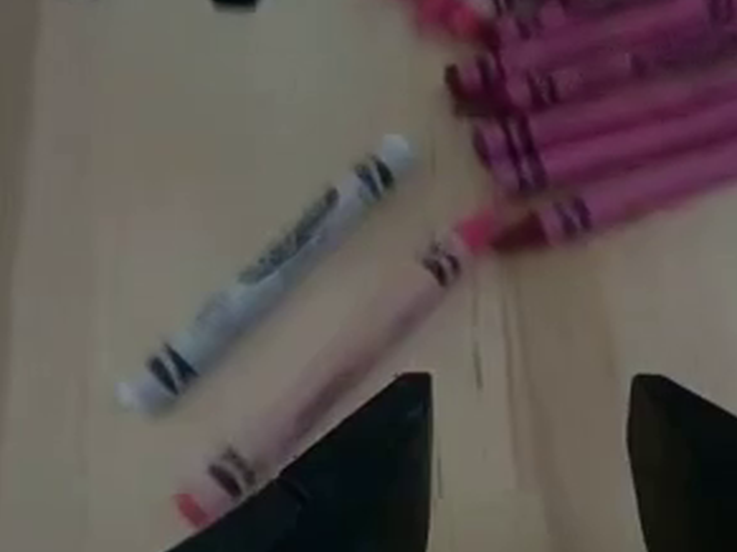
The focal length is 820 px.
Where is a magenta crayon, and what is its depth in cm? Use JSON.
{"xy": [657, 100], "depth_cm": 19.1}
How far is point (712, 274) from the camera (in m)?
0.183
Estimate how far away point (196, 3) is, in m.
0.208
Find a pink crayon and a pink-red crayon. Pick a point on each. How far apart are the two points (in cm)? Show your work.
Pink crayon: at (259, 451), depth: about 16.8 cm
Pink-red crayon: at (636, 193), depth: about 18.4 cm
Offset across the image: about 9.7 cm
Depth offset = 18.4 - 16.8 = 1.6 cm
Distance = sqrt(offset across the image^2 + depth offset^2) = sqrt(9.7^2 + 1.6^2) = 9.8 cm
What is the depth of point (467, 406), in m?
0.172
